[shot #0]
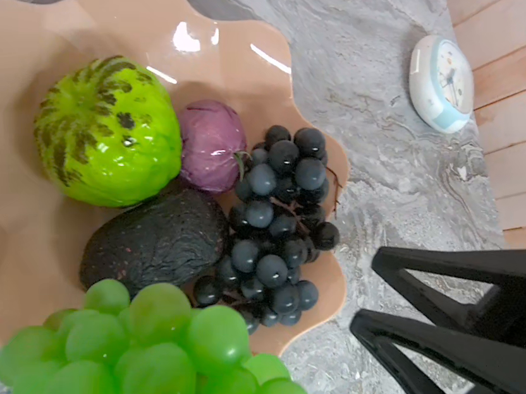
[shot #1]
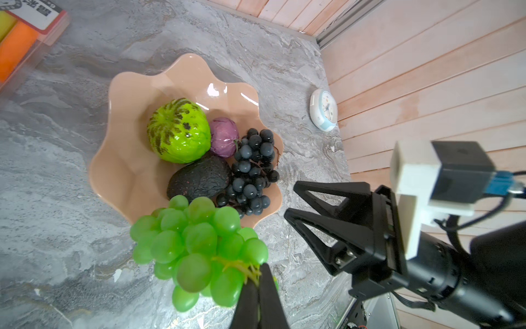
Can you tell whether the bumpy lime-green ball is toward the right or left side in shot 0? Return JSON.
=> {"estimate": "left"}
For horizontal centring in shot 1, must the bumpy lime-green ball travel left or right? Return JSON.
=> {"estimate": "right"}
